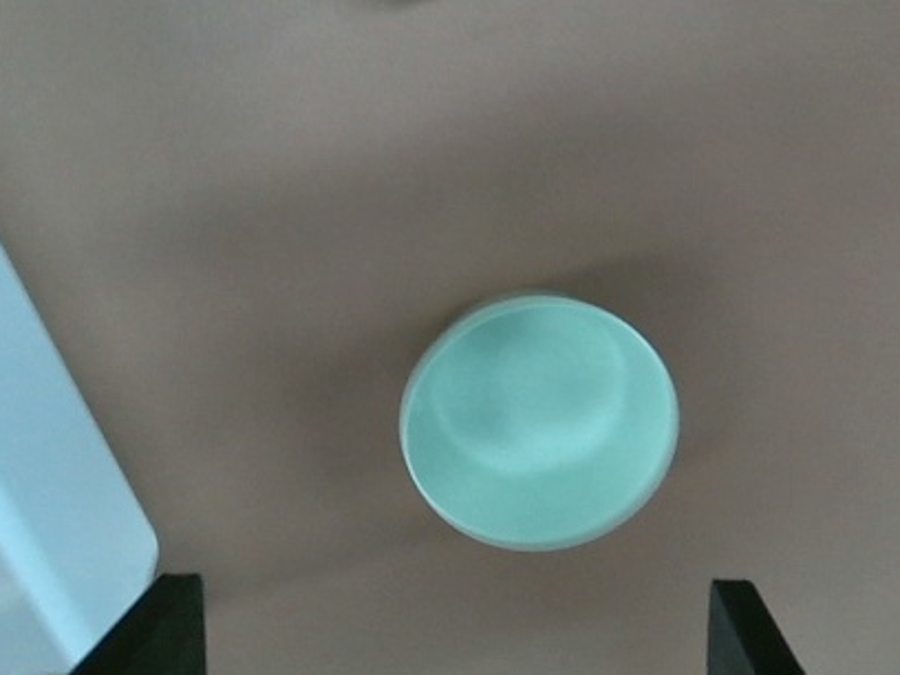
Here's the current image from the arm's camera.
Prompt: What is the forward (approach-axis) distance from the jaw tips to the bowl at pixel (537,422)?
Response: 25.6 cm

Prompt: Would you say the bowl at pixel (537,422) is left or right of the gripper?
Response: Right

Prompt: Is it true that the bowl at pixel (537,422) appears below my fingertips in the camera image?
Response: No

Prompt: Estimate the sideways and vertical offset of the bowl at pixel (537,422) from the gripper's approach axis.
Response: Right: 2.1 cm, down: 3.5 cm

